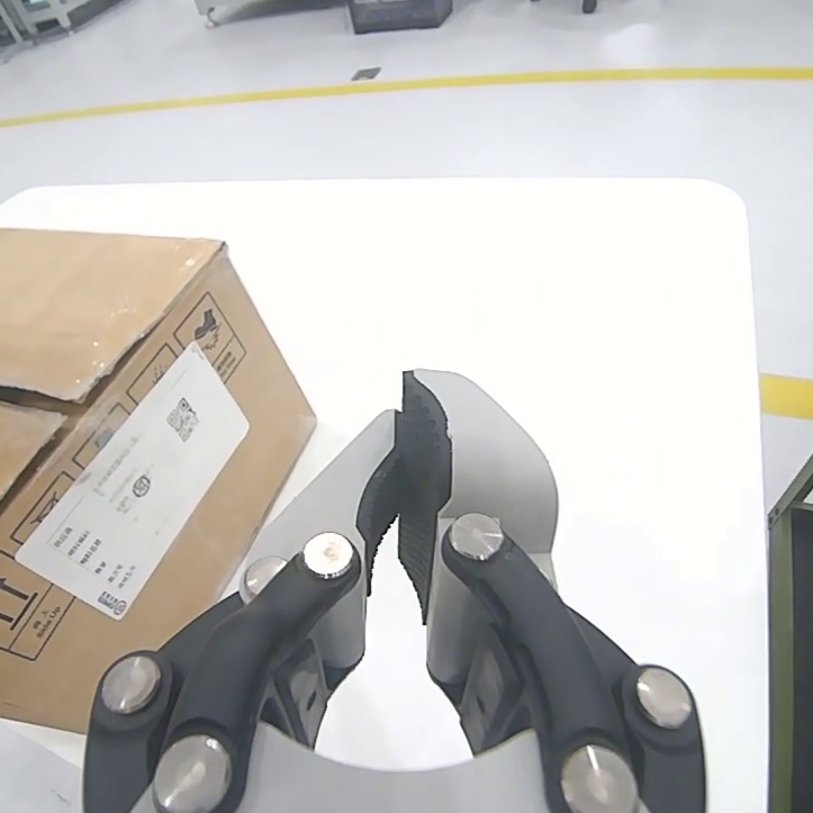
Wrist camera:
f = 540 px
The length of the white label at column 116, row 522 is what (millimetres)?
129
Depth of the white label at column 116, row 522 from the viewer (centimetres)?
26.6
